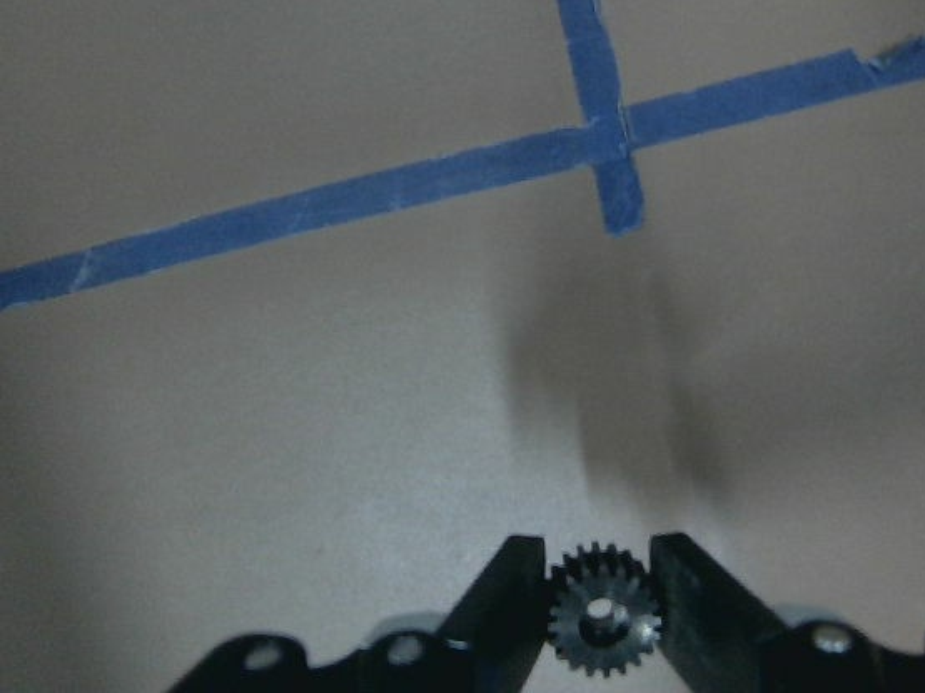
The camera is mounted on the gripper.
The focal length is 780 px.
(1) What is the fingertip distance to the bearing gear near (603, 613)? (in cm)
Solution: 2.0 cm
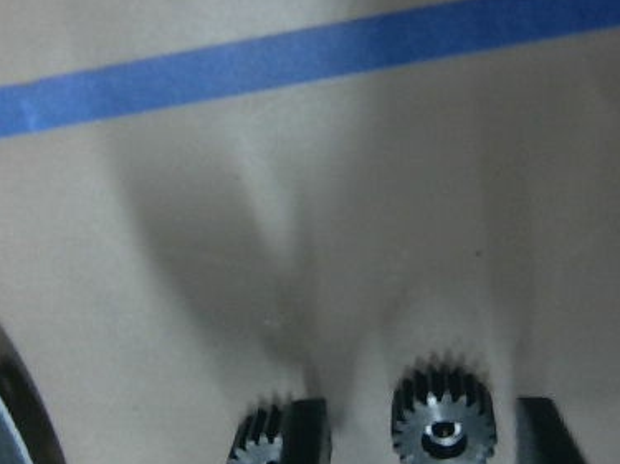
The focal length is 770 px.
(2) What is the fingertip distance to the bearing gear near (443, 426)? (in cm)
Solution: 0.6 cm
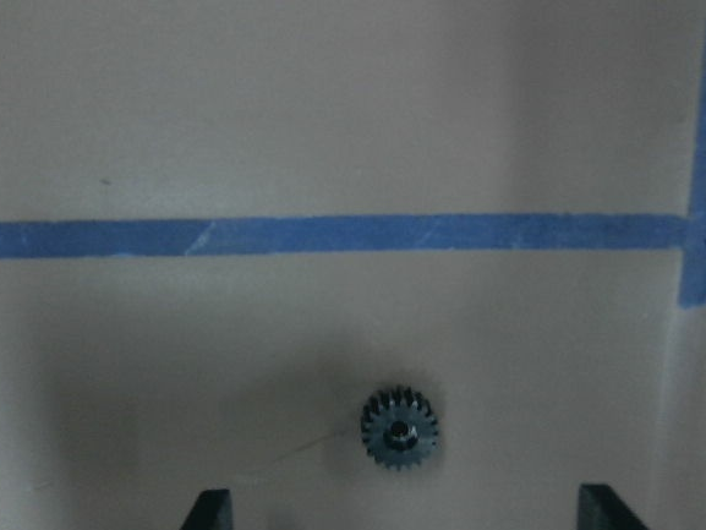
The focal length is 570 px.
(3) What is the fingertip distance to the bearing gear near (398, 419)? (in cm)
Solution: 2.2 cm
